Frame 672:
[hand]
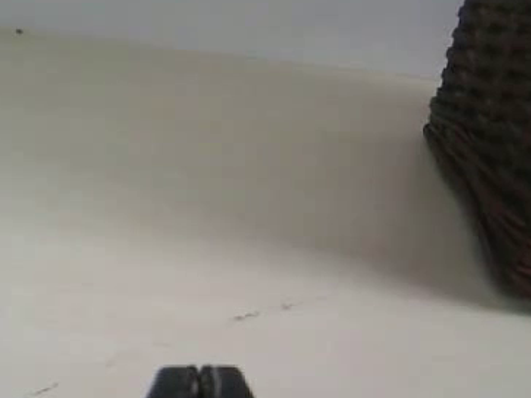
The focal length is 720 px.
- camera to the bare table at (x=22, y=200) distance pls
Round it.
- 44cm
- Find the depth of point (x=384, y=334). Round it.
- 39cm
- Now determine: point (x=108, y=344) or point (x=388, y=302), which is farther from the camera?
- point (x=388, y=302)
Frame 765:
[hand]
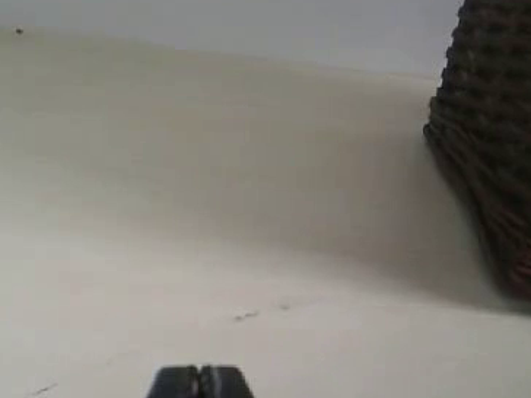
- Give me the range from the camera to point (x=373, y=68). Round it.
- 69cm
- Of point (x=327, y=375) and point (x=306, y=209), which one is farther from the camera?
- point (x=306, y=209)
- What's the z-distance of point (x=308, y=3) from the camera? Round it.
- 65cm
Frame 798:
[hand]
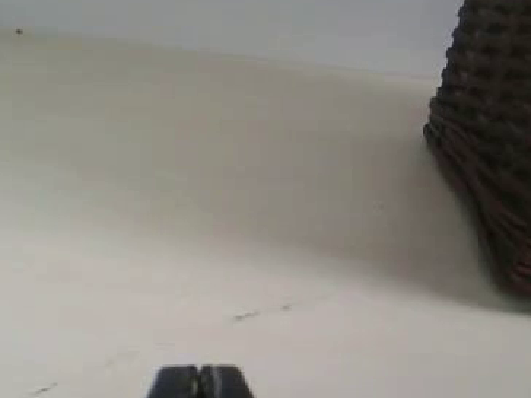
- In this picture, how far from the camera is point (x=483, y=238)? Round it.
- 47cm
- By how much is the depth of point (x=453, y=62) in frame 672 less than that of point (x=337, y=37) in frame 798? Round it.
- 14cm
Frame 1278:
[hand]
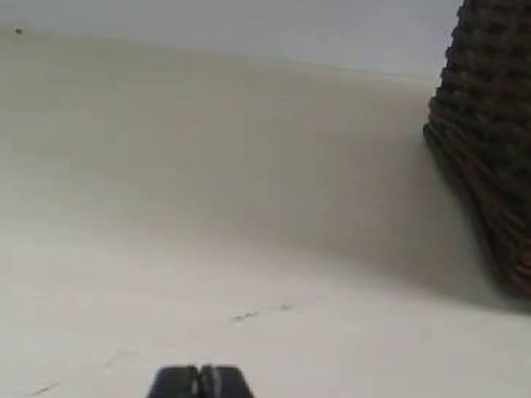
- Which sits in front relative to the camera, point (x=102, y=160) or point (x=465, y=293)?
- point (x=465, y=293)
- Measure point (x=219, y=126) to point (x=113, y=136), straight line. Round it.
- 9cm
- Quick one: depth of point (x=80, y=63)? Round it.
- 62cm
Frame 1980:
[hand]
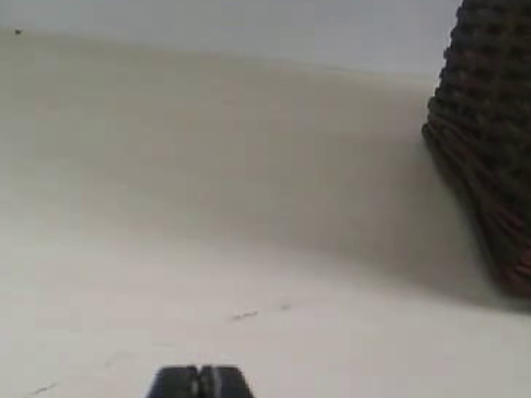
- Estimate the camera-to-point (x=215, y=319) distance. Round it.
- 37cm
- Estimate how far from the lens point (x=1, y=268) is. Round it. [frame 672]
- 39cm
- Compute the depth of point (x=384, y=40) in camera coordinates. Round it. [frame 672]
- 67cm
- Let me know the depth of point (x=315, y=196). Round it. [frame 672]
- 49cm
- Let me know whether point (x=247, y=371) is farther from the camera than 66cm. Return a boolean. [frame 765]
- false
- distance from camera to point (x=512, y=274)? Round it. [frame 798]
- 42cm
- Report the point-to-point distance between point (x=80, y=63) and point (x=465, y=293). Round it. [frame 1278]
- 38cm
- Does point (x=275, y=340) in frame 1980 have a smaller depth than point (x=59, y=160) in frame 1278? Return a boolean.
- true
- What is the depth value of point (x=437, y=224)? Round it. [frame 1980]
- 47cm
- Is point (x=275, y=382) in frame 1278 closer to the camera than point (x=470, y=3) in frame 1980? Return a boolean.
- true
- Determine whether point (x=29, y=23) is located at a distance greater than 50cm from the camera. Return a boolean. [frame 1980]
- true
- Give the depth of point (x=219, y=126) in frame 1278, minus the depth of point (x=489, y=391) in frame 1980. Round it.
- 21cm
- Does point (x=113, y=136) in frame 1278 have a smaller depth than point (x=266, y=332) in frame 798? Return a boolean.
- false
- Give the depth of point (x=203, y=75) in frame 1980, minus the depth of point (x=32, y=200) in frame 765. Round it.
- 18cm
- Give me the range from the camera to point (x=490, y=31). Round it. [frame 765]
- 48cm
